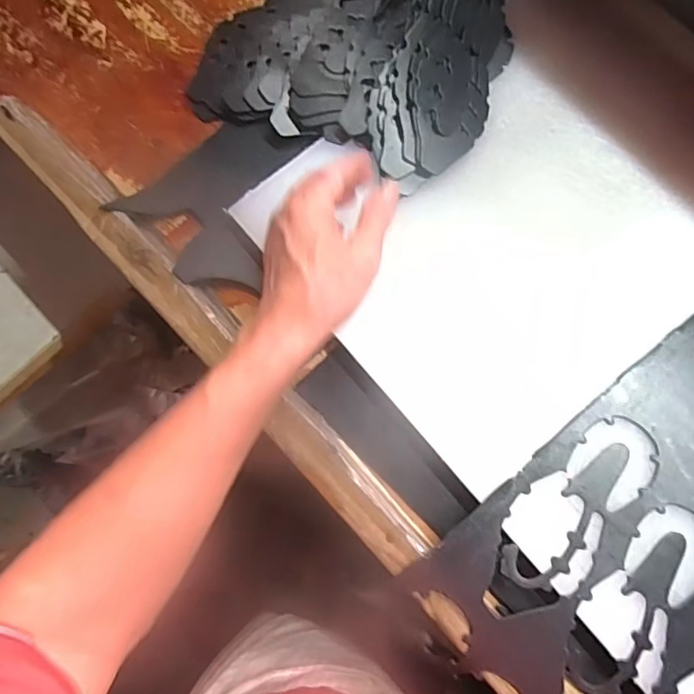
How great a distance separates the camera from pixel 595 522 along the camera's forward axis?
1.208 feet

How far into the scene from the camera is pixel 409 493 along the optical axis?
400mm

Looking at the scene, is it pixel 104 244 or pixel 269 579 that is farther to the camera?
pixel 269 579

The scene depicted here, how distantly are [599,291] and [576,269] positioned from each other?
2.7 centimetres

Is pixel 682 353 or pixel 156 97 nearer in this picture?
pixel 682 353

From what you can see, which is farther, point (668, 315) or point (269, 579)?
point (269, 579)

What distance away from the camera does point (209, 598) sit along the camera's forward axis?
64.4 centimetres

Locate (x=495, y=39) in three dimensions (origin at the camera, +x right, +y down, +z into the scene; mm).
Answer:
(131, -270, 441)

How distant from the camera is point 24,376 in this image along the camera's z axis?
649 millimetres

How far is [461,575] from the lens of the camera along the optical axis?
37.4 cm

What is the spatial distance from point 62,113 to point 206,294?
22.6 cm

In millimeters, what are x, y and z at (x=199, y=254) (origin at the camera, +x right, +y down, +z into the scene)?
(-125, -79, 442)

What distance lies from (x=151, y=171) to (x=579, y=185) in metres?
0.38

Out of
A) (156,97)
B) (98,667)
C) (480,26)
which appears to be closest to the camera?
(98,667)

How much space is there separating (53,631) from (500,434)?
311 millimetres

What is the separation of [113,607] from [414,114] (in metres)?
0.40

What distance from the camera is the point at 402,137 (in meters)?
0.42

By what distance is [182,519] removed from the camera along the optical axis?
12.01 inches

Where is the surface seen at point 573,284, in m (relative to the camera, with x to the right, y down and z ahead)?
(0.195, -0.054, 0.424)

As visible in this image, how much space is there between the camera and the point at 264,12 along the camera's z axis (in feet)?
1.58

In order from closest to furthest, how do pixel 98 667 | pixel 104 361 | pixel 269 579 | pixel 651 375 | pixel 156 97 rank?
pixel 98 667 → pixel 651 375 → pixel 156 97 → pixel 269 579 → pixel 104 361

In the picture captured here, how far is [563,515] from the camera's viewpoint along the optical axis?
0.37 metres

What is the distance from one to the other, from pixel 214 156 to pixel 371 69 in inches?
6.18
